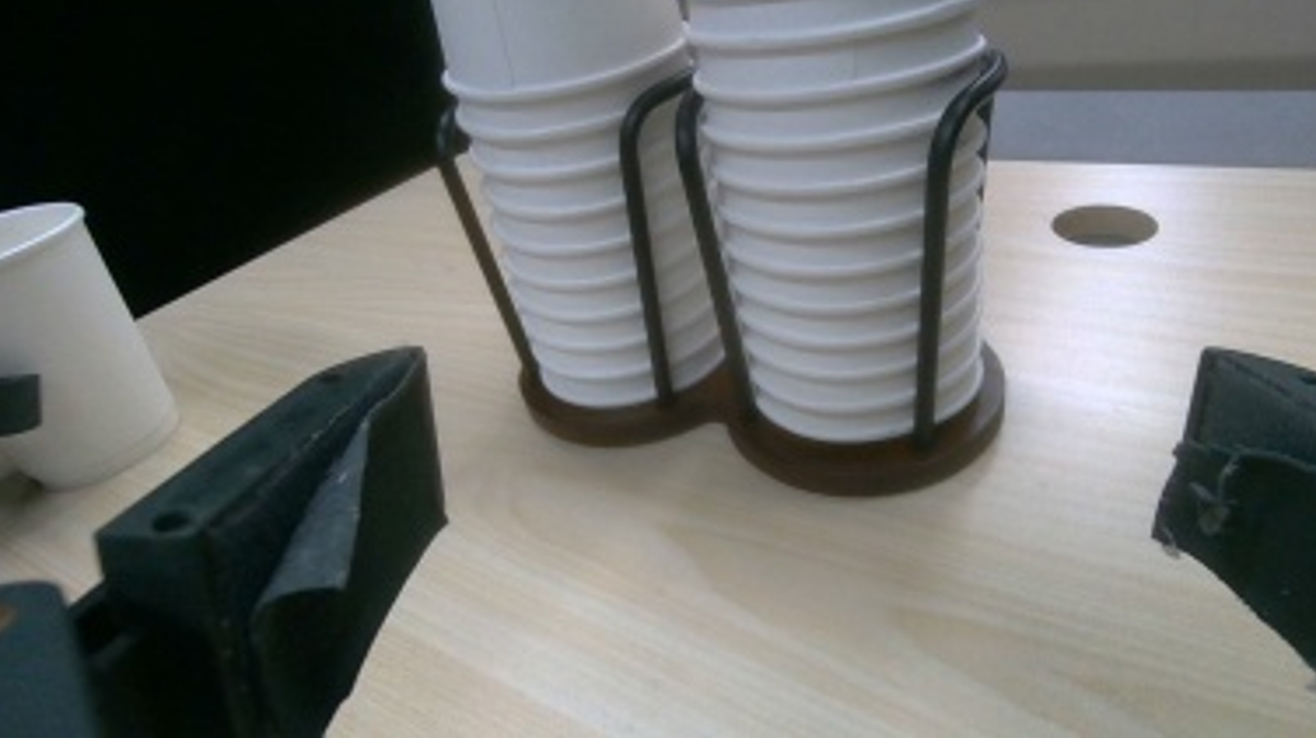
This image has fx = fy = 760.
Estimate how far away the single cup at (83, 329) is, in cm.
34.0
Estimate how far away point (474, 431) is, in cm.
32.8
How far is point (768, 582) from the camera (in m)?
0.234
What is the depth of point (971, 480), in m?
0.256
